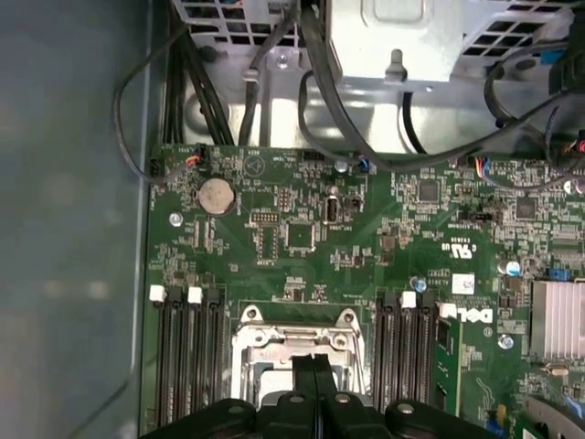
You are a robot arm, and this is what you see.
The distance from the camera to the surface at x=522, y=209 comes out to 0.21 metres.
Judging by eye, the surface at x=136, y=184 is 0.20 metres from the camera.
When the surface at x=100, y=359 and the surface at x=442, y=204 are compared by distance to the camera, the closer is the surface at x=100, y=359.
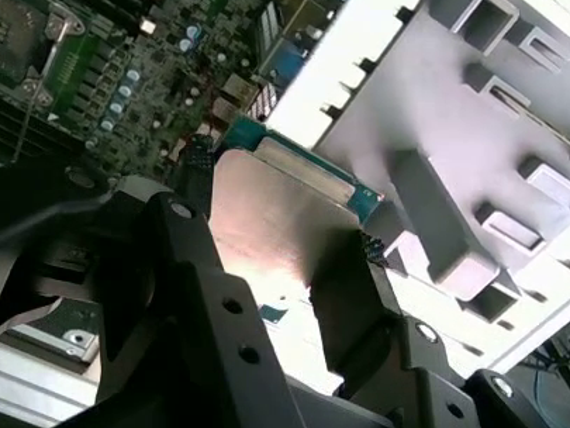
The distance from the camera to the surface at x=522, y=411 comes out to 0.11 metres.
Judging by eye, the surface at x=380, y=211 is 0.46 metres from the camera.
When the surface at x=446, y=392 and the surface at x=242, y=52 are compared by distance to the camera, the closer is the surface at x=446, y=392.
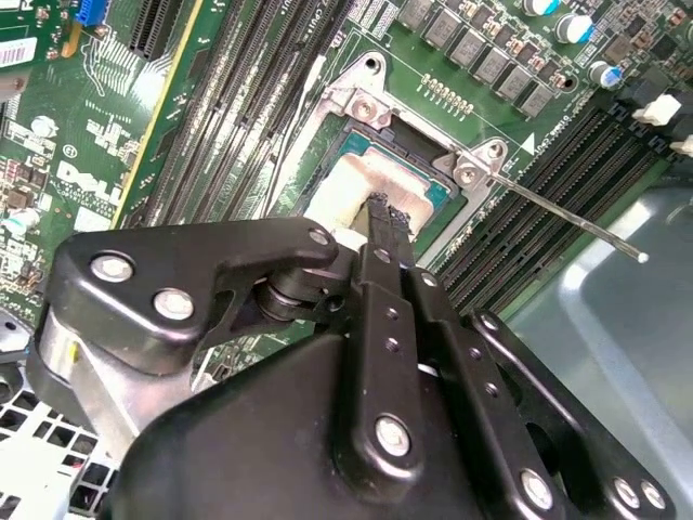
The distance from the camera to the surface at x=75, y=109 comes out to 0.16 metres.
Judging by eye, the surface at x=47, y=54 is 0.13 metres from the camera.
When the surface at x=168, y=51 and the surface at x=480, y=485 are compared by distance to the camera, the closer is the surface at x=480, y=485.
